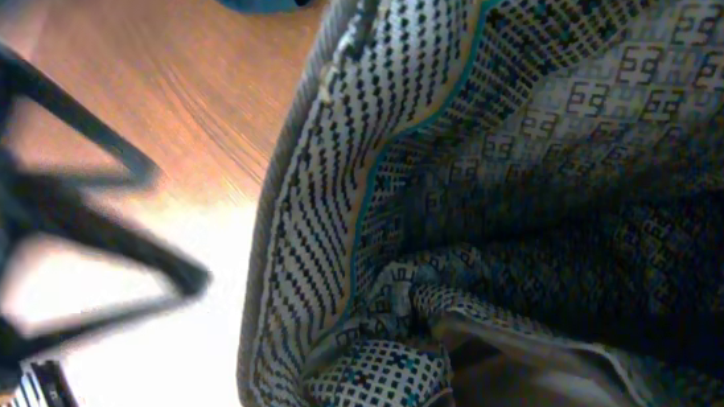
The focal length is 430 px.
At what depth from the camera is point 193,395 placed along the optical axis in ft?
1.13

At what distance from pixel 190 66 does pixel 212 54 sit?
0.03m

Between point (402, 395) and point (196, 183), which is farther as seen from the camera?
point (196, 183)

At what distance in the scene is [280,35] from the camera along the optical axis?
0.34 m

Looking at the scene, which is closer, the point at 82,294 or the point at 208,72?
the point at 208,72

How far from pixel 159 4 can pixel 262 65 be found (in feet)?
0.60

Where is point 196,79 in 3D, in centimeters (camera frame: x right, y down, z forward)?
(-15.0, -11.2, 39.3)

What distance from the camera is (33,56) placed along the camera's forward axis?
600 millimetres

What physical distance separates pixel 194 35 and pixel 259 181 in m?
0.17

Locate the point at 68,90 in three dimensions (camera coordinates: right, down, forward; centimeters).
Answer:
(-35.9, -13.8, 53.1)

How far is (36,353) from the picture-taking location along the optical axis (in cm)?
12.4

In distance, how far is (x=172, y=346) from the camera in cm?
36.7

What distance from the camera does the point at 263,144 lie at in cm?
33.7

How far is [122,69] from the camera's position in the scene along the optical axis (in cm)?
46.7

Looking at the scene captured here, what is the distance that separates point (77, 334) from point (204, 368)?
23.2cm

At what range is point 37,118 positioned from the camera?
22.42 inches

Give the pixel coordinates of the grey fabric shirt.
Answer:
(548,213)
